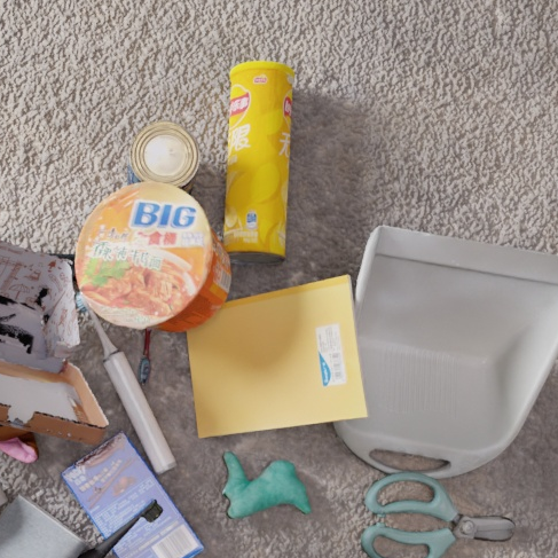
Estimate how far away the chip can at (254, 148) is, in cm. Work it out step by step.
Edges: (262, 60), (253, 260)
Actual size parallel to the image plane ~ 22.0 cm
Size in the image = sqrt((262 - 253)**2 + (260 - 60)**2) = 200 px
Focal length ~ 1050 px
Depth = focal length * actual size / size in the image = 1050 * 22.0 / 200 = 115.5 cm
